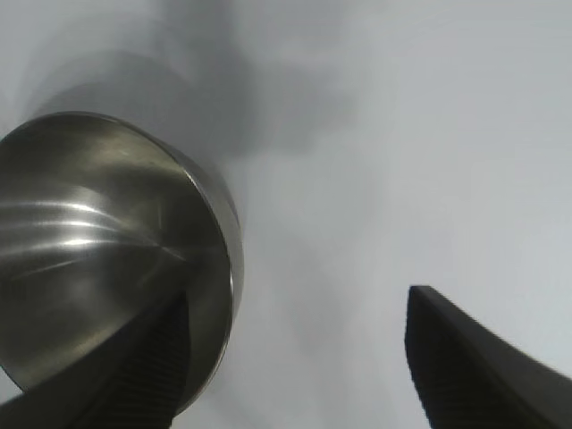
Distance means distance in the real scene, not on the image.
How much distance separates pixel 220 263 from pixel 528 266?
220mm

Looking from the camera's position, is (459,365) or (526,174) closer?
(459,365)

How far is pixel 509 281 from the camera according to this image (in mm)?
315

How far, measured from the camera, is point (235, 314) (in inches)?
11.53

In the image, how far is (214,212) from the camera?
0.268 meters

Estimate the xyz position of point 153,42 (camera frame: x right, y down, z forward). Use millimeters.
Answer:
(-107, -128, 365)

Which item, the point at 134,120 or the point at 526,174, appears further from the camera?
the point at 134,120

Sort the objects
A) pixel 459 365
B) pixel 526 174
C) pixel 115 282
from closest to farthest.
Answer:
pixel 459 365
pixel 526 174
pixel 115 282

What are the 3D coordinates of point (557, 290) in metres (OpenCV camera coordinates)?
(0.179, 0.057, 0.309)

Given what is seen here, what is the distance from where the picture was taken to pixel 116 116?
1.230 feet

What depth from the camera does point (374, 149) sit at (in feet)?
1.087

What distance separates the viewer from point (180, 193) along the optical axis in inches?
14.18

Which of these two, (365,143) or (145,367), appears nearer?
(145,367)

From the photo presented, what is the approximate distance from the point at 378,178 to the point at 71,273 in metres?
0.249

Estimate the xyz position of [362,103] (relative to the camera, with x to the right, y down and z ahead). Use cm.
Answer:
(5.3, -7.3, 33.2)

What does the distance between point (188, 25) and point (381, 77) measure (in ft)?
0.508

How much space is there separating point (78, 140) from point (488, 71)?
0.940 ft

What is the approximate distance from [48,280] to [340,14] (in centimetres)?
29.6

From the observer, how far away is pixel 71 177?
1.137 ft

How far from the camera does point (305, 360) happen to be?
349 millimetres

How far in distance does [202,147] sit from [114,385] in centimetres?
29.5

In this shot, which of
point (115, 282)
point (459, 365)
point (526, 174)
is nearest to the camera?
point (459, 365)

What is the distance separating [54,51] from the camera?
385mm
